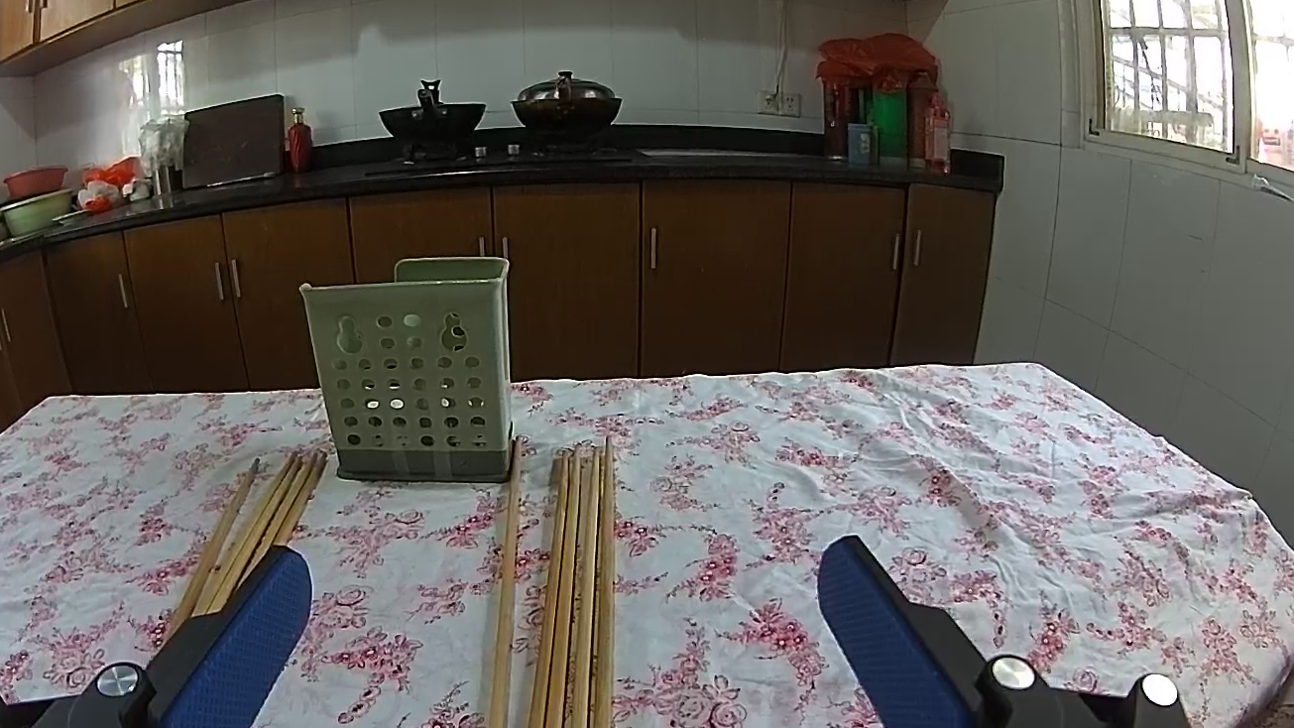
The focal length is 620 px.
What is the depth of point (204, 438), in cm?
47.3
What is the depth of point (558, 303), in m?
1.610
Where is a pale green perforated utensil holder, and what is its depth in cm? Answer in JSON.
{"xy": [410, 356], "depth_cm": 38.6}
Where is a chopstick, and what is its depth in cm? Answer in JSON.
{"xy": [558, 463], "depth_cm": 44.5}
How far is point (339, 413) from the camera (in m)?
0.405
